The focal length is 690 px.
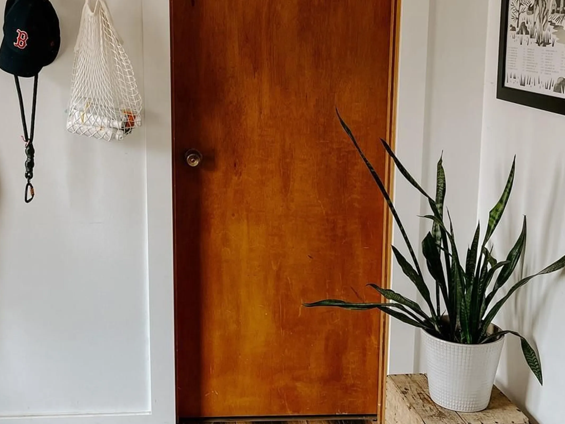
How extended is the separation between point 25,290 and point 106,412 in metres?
0.54

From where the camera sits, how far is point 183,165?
94.8 inches

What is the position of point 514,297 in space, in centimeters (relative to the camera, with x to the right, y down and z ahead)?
(71, 26, 228)

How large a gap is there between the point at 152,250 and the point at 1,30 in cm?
89

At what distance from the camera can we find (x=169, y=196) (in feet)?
7.65

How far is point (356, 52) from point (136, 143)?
81 centimetres

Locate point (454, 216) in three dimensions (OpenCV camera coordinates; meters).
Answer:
(0.59, 0.01, 2.50)

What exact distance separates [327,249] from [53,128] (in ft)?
3.46

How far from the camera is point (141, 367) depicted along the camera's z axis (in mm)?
2495

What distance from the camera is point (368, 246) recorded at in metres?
2.57

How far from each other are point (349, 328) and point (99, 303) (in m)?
0.93

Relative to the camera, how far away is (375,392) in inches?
108

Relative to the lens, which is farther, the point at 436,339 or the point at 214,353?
the point at 214,353

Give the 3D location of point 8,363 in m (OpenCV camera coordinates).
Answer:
(-0.97, 0.54, 2.41)

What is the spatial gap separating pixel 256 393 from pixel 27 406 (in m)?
0.84

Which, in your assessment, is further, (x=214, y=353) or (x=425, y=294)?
(x=214, y=353)

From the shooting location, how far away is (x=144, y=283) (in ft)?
7.94

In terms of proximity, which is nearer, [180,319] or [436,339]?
[436,339]

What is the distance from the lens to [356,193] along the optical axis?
251 cm

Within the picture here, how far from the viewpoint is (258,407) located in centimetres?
269

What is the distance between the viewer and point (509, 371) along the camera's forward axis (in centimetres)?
235
